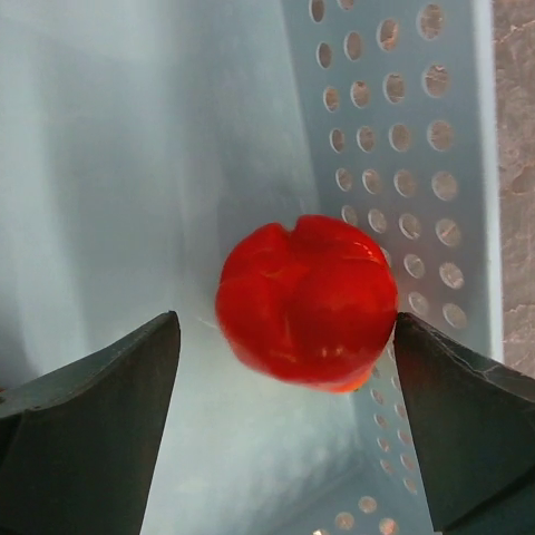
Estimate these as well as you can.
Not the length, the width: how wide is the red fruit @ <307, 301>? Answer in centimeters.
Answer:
6.1 cm
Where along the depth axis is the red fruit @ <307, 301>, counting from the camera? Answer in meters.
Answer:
0.136 m
